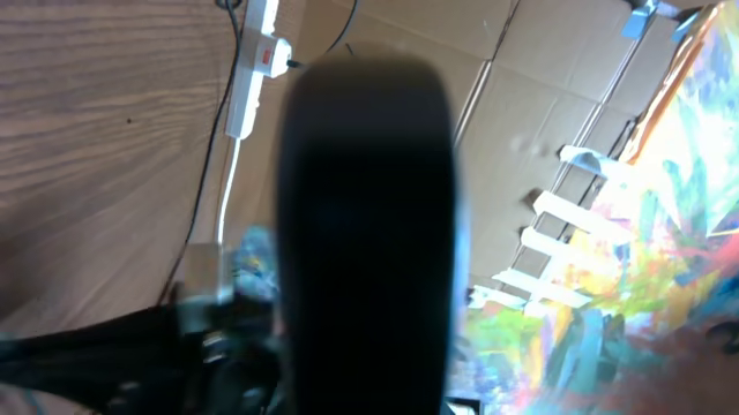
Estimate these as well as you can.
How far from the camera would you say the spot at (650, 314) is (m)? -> approximately 1.228m
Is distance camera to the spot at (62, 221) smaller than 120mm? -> no
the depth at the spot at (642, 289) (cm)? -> approximately 118.6cm
